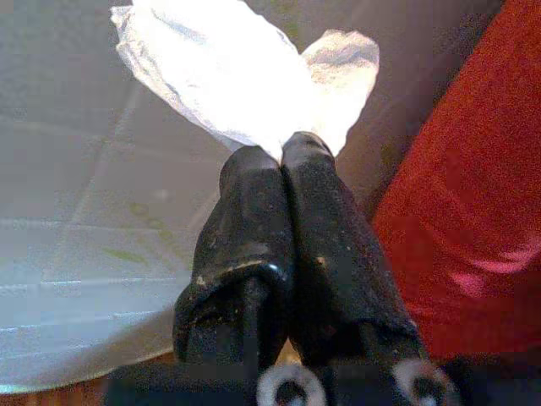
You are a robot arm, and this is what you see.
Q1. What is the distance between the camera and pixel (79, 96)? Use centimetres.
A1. That's 16.9 cm.

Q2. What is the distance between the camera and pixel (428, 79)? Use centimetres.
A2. That's 23.3 cm.

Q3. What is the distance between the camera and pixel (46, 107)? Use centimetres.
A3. That's 16.9 cm.

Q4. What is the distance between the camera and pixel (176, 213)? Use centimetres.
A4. That's 27.6 cm.

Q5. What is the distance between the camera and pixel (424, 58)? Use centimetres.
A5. That's 21.8 cm.

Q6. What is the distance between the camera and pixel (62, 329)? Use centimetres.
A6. That's 39.0 cm.

